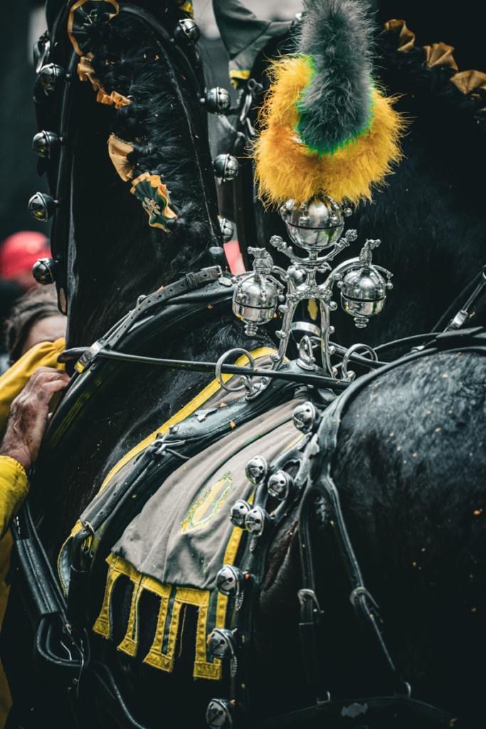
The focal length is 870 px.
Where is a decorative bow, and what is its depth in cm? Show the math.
Pixel: (154, 199)
Edge pixels: (142, 175), (166, 231)
Span in the image = √((166 − 142)² + (231 − 175)²) = 61 px
Physical span ≈ 8.9 cm
Distance from the camera = focal length × physical span ÷ span in the image = 870 × 8.9 ÷ 61 = 126.9 cm
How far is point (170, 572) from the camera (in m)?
1.023
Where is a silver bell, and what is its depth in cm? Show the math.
Pixel: (313, 222)
Edge pixels: (282, 217), (343, 226)
Span in the image = √((343 − 282)² + (226 − 217)²) = 62 px
Physical span ≈ 7.3 cm
Distance from the camera = focal length × physical span ÷ span in the image = 870 × 7.3 ÷ 62 = 102.4 cm
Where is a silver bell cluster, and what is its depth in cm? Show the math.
Pixel: (304, 282)
Edge pixels: (247, 396), (350, 208)
Span in the image = √((350 − 247)² + (396 − 208)²) = 214 px
Physical span ≈ 25.8 cm
Distance from the camera = focal length × physical span ÷ span in the image = 870 × 25.8 ÷ 214 = 104.9 cm
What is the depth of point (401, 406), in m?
0.909
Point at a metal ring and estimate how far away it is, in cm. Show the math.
Pixel: (221, 363)
Edge pixels: (223, 388), (240, 347)
Span in the image = √((240 − 223)² + (388 − 347)²) = 44 px
Physical span ≈ 5.5 cm
Distance from the camera = focal length × physical span ÷ span in the image = 870 × 5.5 ÷ 44 = 108.8 cm
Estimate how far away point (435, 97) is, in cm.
150.1
